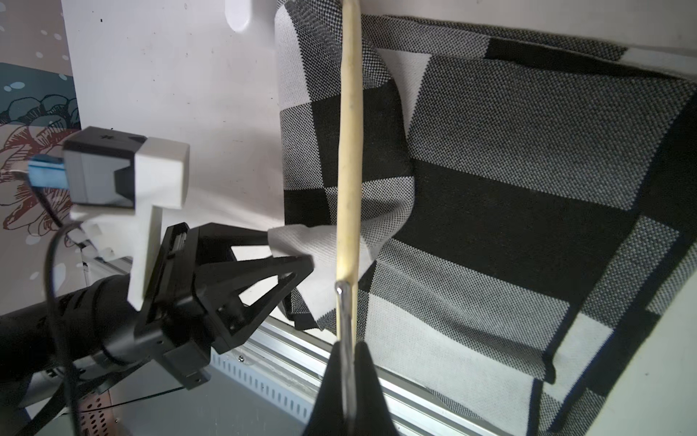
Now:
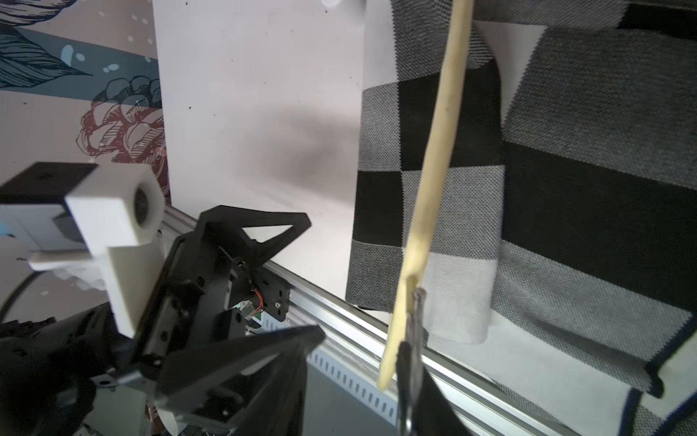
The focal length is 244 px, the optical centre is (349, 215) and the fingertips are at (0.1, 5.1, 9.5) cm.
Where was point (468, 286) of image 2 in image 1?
[390, 296]
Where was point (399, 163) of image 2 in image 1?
[321, 180]
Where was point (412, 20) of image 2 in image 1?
[316, 44]
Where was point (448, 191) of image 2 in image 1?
[368, 202]
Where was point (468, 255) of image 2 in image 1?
[389, 265]
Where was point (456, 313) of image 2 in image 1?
[387, 323]
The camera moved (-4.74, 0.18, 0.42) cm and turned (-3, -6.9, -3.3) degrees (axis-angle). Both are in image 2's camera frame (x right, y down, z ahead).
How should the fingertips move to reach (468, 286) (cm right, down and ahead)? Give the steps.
In image 1: (390, 296)
Lens distortion: small
Corrected for the turn = (390, 296) rotated by (3, 6.9, 3.3) degrees = (416, 287)
Shift in x = 416 - 468 = -52 px
Pixels from centre = 416 - 349 = 67 px
Depth = (focal length · move right - pixels from centre · move ahead) / shift = (244 · (-4.74) - 67 · 0.42) / (-52) = (-1156.56 - 28.14) / (-52) = -1184.7 / (-52) = 22.8 cm
Right of the camera ≈ 11.1 cm
Down from the camera ≈ 6.2 cm
Offset = (right, down, depth) - fingertips = (11.1, 6.2, 22.8) - (0.1, 5.1, 9.5) = (11.0, 1.1, 13.3) cm
Between the fingers? no
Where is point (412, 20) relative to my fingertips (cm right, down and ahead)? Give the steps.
In image 1: (316, 44)
Lens distortion: small
Corrected for the turn = (316, 44) rotated by (3, 6.9, 3.3) degrees = (355, 25)
Shift in x = 355 - 412 = -57 px
Pixels from centre = 355 - 349 = 6 px
Depth = (focal length · move right - pixels from centre · move ahead) / shift = (244 · (-4.74) - 6 · 0.42) / (-57) = (-1156.56 - 2.52) / (-57) = -1159.08 / (-57) = 20.3 cm
Right of the camera ≈ 5.2 cm
Down from the camera ≈ -15.1 cm
Offset = (right, down, depth) - fingertips = (5.2, -15.1, 20.3) - (0.1, 5.1, 9.5) = (5.1, -20.2, 10.8) cm
Between the fingers? no
